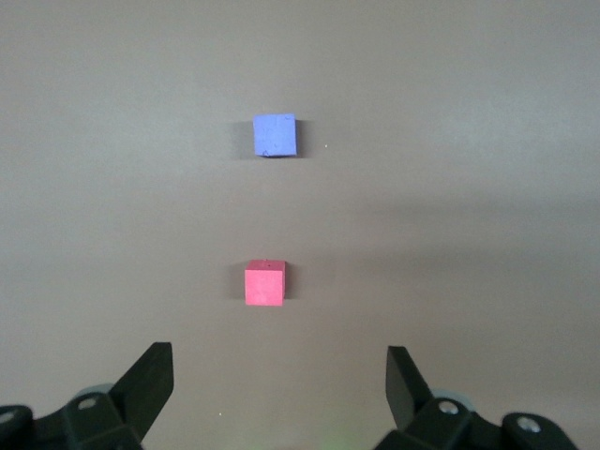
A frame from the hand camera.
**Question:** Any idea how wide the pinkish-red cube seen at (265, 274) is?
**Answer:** 0.063 m

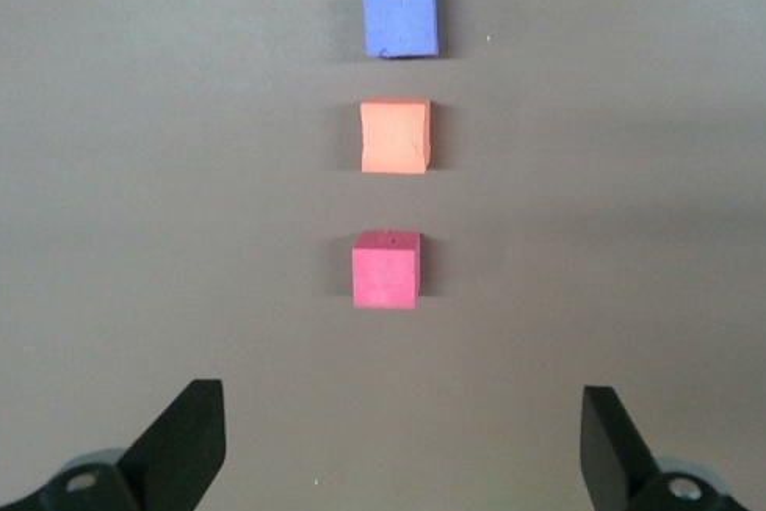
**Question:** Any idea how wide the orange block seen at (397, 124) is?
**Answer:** 0.058 m

